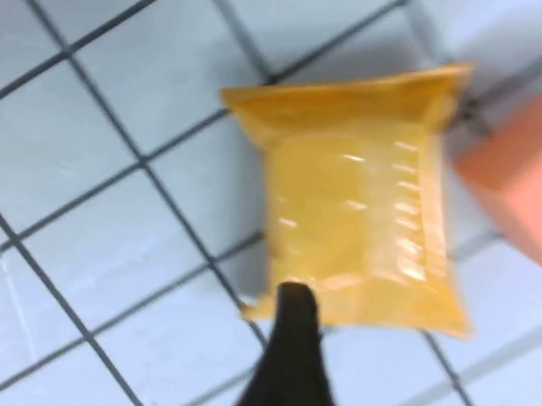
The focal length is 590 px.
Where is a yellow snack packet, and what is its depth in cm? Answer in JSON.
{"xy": [356, 202], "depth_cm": 16.9}
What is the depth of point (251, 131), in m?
0.171
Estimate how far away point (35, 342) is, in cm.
20.3
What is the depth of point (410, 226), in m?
0.171
